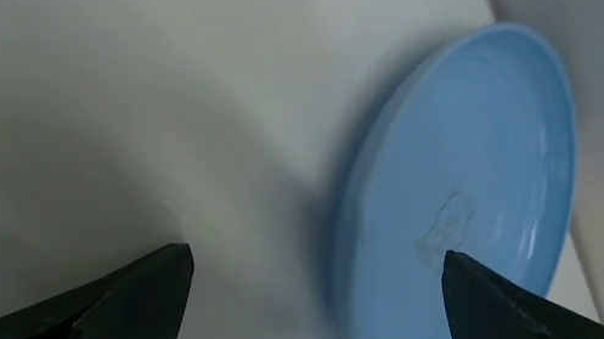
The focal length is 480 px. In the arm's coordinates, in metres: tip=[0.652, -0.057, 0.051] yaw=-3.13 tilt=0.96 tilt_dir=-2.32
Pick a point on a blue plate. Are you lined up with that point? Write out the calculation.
Blue plate: at (466, 163)
Where the gripper would land, going straight down: (265, 240)
Error right in the picture ≈ 0.117 m
Error up in the picture ≈ 0.015 m
Picture right, in the arm's axes = (cos(yaw), sin(yaw)) = (cos(-3.13), sin(-3.13)) = (-1.000, -0.012)
Picture up, in the arm's axes = (-sin(yaw), cos(yaw)) = (0.012, -1.000)
Move = error right × picture right + error up × picture up = 0.117 × (-1.000, -0.012) + 0.015 × (0.012, -1.000) = (-0.117, -0.016) m
Target = tip + move = (0.652, -0.057) + (-0.117, -0.016) = (0.535, -0.073) m
Length of the move = √((-0.117)² + (-0.016)²) = 0.118 m
Lined up (within 0.02 m)? 0.118 ≥ 0.02, so no
